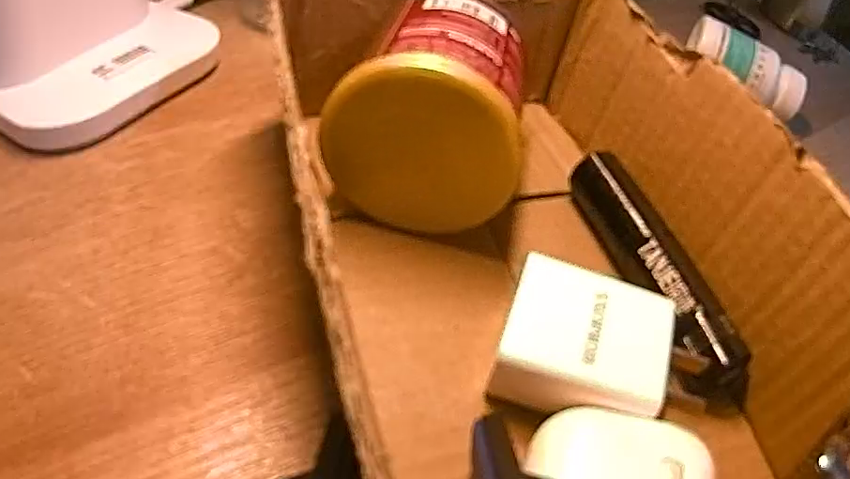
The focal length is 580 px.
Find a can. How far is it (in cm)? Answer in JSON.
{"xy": [421, 139], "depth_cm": 14.9}
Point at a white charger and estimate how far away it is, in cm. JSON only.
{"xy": [583, 338], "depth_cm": 13.0}
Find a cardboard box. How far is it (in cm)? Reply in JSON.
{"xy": [838, 313], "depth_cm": 11.9}
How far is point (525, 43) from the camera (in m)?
0.208
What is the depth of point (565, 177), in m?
0.204
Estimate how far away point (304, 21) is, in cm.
17.4
